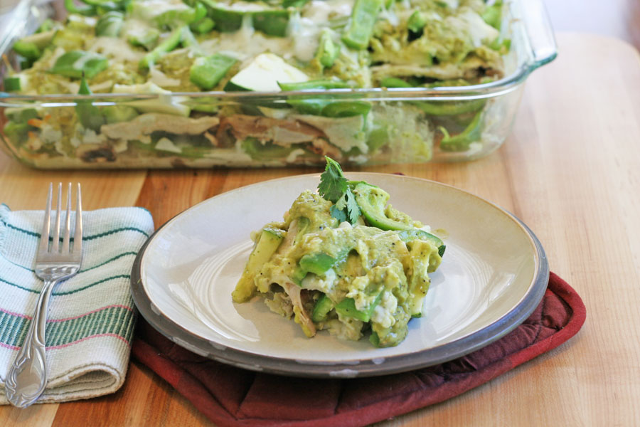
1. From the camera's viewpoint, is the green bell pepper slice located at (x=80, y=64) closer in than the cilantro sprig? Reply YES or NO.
NO.
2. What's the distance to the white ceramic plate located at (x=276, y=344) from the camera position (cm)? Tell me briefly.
53.8 cm.
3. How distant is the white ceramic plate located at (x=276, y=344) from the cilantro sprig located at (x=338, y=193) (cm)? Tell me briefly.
Somewhere around 8.8 cm.
